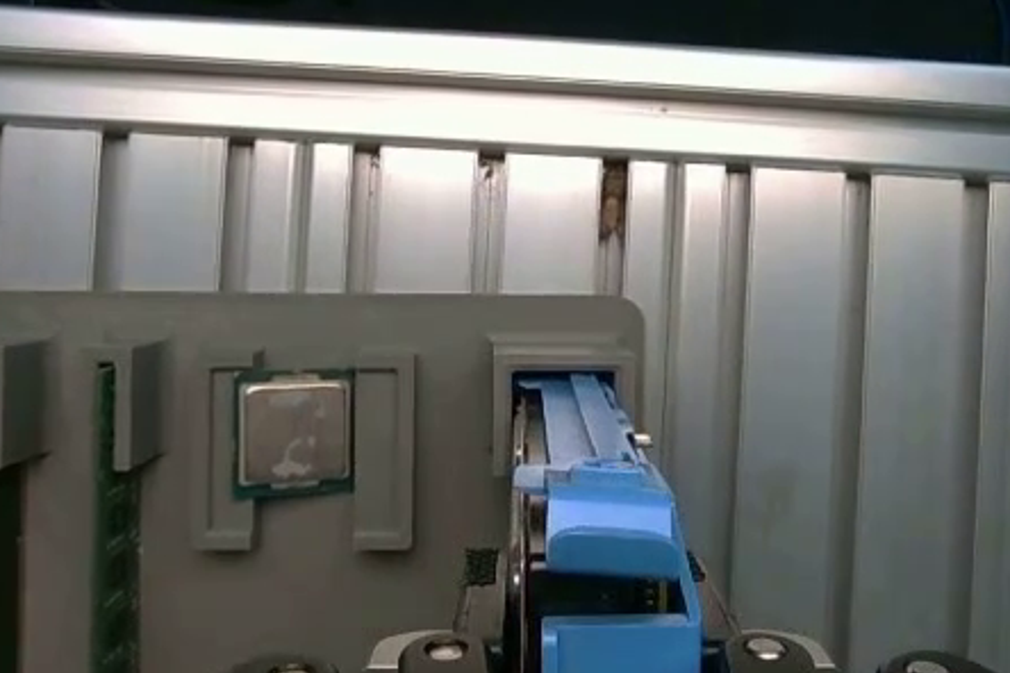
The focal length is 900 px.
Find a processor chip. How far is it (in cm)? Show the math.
Location: (294, 419)
Opposite edges: (293, 376), (293, 492)
Size in pixels = 492 - 376 = 116 px
Physical size ≈ 3.5 cm
Distance from the camera = focal length * physical size / size in pixels = 900 * 3.5 / 116 = 27.2 cm
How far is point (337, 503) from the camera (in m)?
0.273
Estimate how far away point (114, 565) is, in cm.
26.0
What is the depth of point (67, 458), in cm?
27.0
